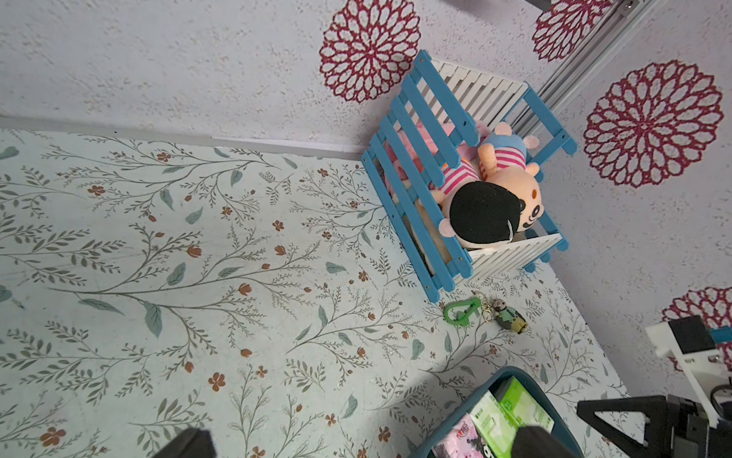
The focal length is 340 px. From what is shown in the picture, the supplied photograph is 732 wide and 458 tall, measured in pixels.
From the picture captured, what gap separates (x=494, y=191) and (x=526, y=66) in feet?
1.195

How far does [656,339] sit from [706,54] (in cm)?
50.8

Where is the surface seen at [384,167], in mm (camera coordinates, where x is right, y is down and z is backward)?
(33, -101, -609)

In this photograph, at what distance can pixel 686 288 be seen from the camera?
578mm

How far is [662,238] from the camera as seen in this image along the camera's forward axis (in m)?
0.607

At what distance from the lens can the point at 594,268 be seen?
0.704 m

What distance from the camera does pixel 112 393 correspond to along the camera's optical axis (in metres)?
0.307

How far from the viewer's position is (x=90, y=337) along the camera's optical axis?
0.327 meters

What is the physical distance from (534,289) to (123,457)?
2.236 ft

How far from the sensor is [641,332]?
635 millimetres

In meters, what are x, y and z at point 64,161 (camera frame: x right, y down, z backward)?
(-0.364, -0.075, -0.419)

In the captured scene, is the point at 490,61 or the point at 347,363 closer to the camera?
the point at 347,363

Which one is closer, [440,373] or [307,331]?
[307,331]

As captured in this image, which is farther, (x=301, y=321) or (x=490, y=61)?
(x=490, y=61)

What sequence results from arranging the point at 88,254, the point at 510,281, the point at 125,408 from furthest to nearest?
1. the point at 510,281
2. the point at 88,254
3. the point at 125,408

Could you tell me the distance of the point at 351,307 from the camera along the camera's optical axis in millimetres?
470

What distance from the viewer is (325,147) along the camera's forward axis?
26.25 inches

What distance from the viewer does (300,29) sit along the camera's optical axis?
1.624ft

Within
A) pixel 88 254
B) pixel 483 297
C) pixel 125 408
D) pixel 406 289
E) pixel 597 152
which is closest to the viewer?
pixel 125 408

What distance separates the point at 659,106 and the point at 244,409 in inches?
31.78

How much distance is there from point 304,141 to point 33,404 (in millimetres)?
495

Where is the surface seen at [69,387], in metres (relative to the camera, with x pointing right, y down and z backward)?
(-0.266, 0.134, -0.298)

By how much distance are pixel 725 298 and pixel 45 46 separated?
1020mm
